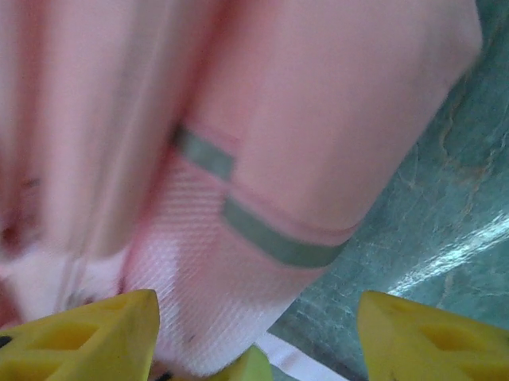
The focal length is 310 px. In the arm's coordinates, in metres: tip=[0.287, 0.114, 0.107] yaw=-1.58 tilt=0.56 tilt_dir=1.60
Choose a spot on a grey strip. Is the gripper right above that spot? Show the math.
Grey strip: pixel (285, 249)
Where the gripper would land: (269, 291)
Gap right in the picture ~ 0.004 m
Gap up in the picture ~ 0.018 m
Picture right, in the arm's axes = (cos(yaw), sin(yaw)) = (cos(-1.58), sin(-1.58)) = (-0.009, -1.000)
Picture up, in the arm's axes = (-sin(yaw), cos(yaw)) = (1.000, -0.009)
Move = gap right * picture right + gap up * picture up = 0.004 * (-0.009, -1.000) + 0.018 * (1.000, -0.009) = (0.018, -0.004) m
Goal = tip + move = (0.287, 0.114) + (0.018, -0.004) = (0.305, 0.110) m
Length of the move = sqrt(0.018**2 + (-0.004)**2) = 0.018 m
Lined up (within 0.02 m)? 0.018 < 0.02, so yes
